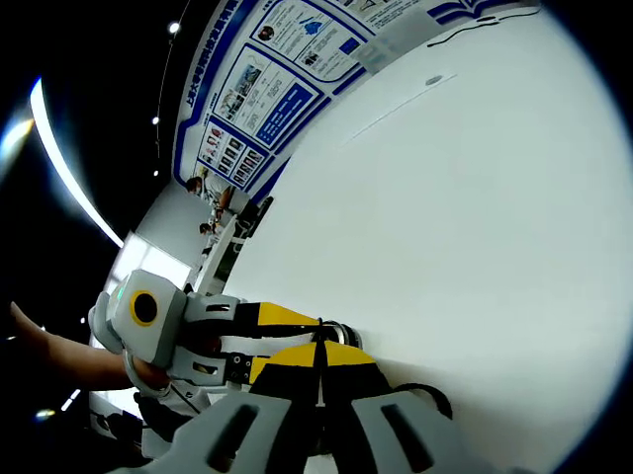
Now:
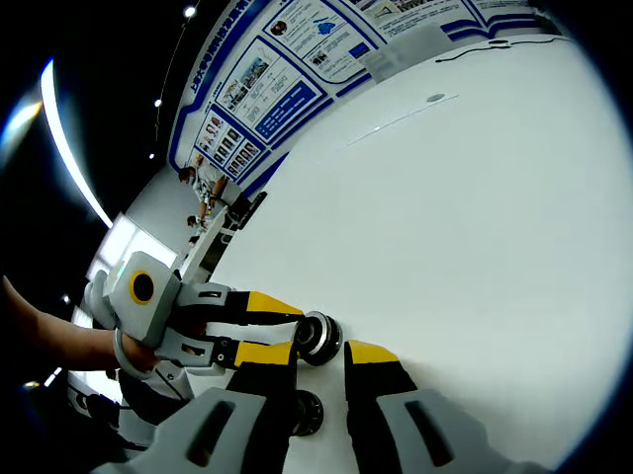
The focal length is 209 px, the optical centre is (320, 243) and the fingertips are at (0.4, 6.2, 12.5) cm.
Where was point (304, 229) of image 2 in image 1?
[312, 230]
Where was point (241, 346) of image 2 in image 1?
[255, 361]
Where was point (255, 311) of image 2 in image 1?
[267, 325]
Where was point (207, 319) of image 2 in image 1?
[218, 333]
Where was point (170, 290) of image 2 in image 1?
[176, 307]
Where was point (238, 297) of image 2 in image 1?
[248, 310]
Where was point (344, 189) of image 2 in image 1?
[351, 183]
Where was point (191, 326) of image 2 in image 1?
[203, 341]
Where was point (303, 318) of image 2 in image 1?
[318, 328]
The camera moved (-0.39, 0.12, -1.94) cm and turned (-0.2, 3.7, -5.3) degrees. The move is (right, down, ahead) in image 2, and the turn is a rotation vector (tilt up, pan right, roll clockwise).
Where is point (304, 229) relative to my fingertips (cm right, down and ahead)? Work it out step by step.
In image 1: (312, 230)
Lens distortion: small
With the camera's turn undone = (312, 230) rotated by (0.2, -3.7, 5.3) degrees = (300, 228)
Disparity in x = 300 - 304 = -4 px, too small to triangulate
Depth: about 31.4 cm
Right of the camera = (x - centre x) * depth / focal length = (304 - 320) * 31.4 / 209 = -2.4 cm
Down from the camera = (y - centre y) * depth / focal length = (229 - 243) * 31.4 / 209 = -2.1 cm
From the fingertips = (right, down, depth) - fingertips = (-2.4, -2.1, 31.4) - (0.4, 6.2, 12.5) = (-2.8, -8.3, 18.9) cm
Would the fingertips close on that exact spot? no
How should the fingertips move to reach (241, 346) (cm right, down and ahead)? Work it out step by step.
In image 1: (255, 361)
Lens distortion: too large to triangulate
Depth: about 13.4 cm
Right of the camera: about -5.8 cm
Down from the camera: about 7.6 cm
From the fingertips = (right, down, depth) - fingertips = (-5.8, 7.6, 13.4) - (0.4, 6.2, 12.5) = (-6.2, 1.4, 0.9) cm
Would the fingertips close on that exact spot? no
